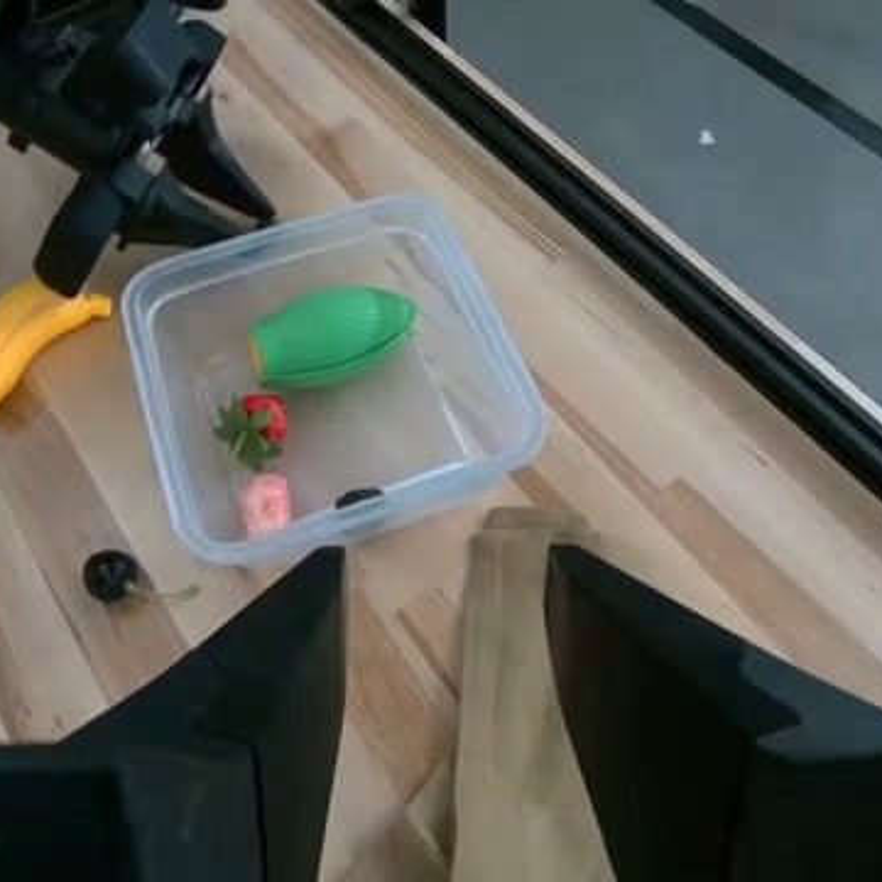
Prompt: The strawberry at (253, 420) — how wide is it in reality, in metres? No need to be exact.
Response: 0.04 m

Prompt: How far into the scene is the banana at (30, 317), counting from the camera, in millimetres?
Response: 442 mm

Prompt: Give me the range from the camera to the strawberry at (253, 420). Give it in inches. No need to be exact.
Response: 16 in

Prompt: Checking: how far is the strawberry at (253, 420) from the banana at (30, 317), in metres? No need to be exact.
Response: 0.15 m

